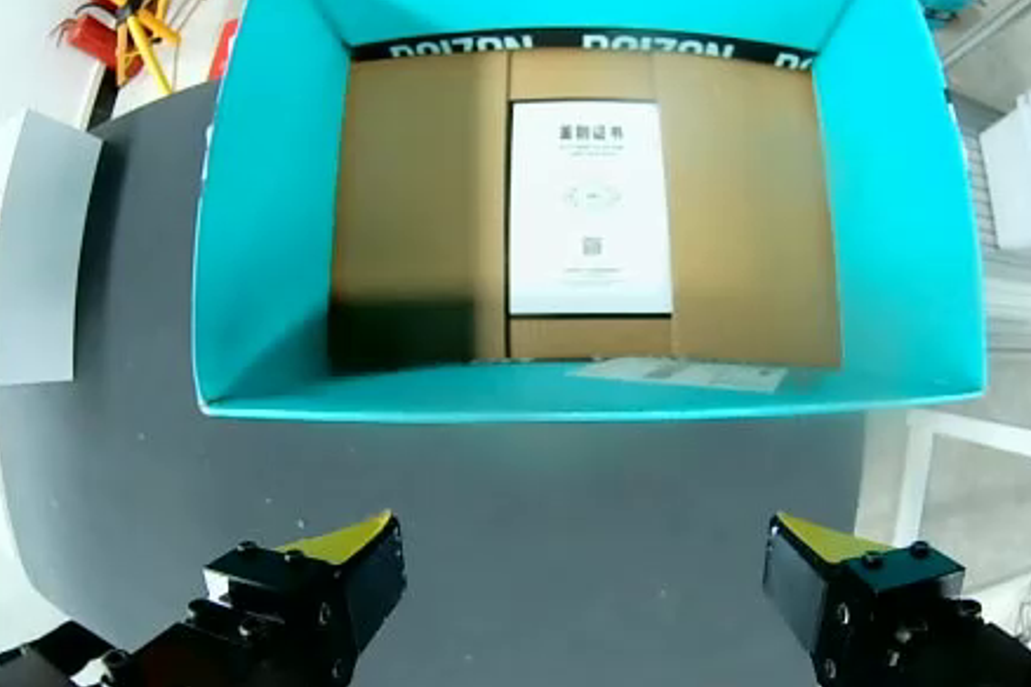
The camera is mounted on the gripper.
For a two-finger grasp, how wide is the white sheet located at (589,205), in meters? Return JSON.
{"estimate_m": 0.113}

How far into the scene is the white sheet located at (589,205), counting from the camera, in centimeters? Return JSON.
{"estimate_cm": 34.4}

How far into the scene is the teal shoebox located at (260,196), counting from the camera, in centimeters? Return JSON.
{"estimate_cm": 23.8}

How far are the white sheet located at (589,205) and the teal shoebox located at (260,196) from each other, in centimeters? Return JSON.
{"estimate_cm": 22.3}

